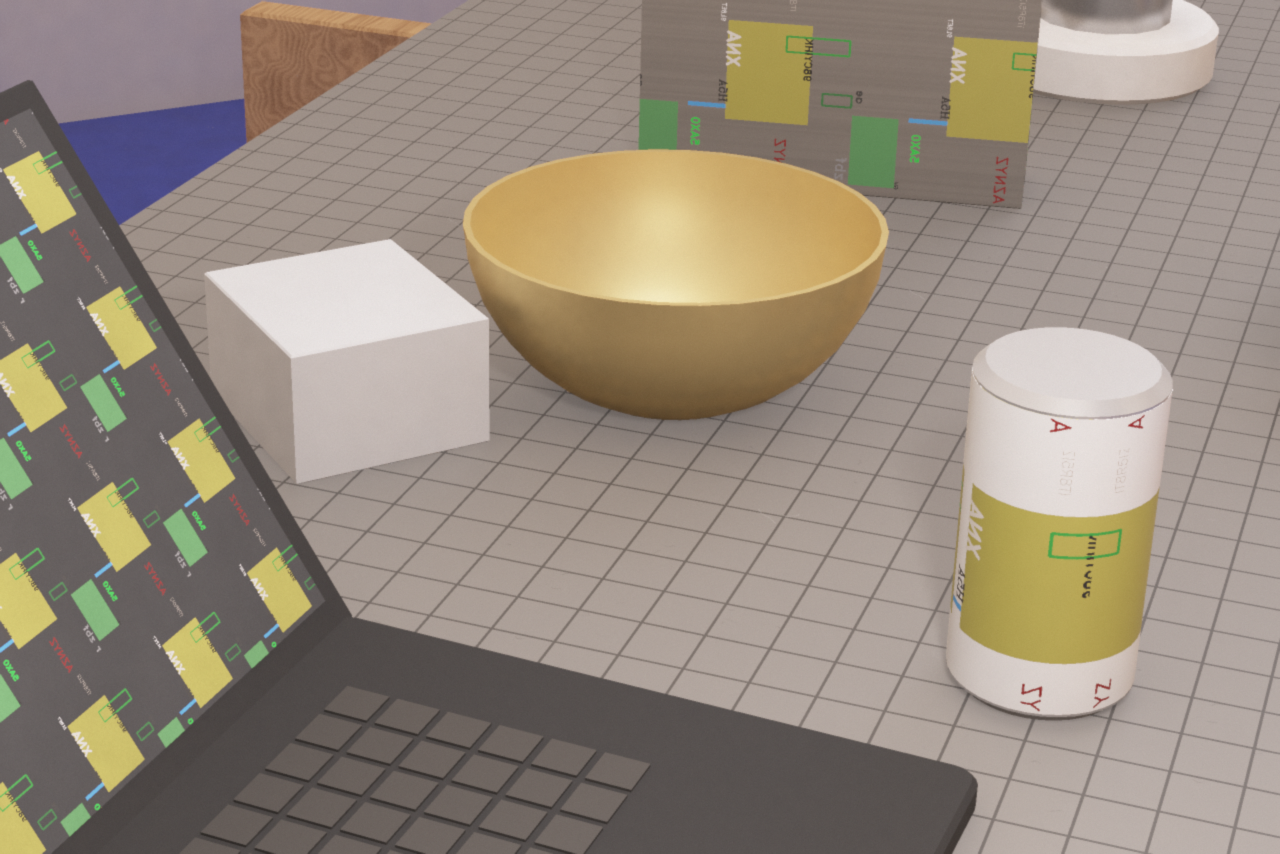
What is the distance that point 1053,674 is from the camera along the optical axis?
82.3cm

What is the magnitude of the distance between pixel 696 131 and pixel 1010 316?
0.228 m

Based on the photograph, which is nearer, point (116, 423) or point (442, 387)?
point (116, 423)

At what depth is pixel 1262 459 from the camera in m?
1.019

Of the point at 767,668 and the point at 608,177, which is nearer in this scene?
the point at 767,668

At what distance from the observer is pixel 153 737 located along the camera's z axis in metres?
0.770

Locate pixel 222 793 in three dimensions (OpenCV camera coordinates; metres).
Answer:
(-0.131, 0.115, 0.765)

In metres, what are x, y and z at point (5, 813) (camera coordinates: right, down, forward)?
(-0.186, 0.113, 0.713)

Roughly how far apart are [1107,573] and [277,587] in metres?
0.282

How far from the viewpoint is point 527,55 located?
149.5 centimetres

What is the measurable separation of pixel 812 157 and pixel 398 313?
360 mm

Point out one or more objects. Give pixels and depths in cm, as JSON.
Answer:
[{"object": "bowl", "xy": [674, 255], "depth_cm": 112.8}, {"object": "box", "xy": [348, 359], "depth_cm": 96.7}]

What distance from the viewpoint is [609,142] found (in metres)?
1.356

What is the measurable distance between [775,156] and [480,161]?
0.163 meters

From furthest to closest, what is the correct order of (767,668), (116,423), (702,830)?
1. (767,668)
2. (116,423)
3. (702,830)

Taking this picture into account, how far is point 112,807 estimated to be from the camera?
2.451 ft

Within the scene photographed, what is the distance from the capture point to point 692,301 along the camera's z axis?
3.677ft

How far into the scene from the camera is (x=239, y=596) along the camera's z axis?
82.3 cm
